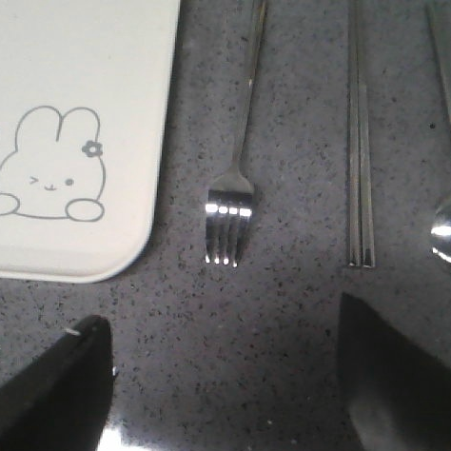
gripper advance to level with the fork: 14.4 cm
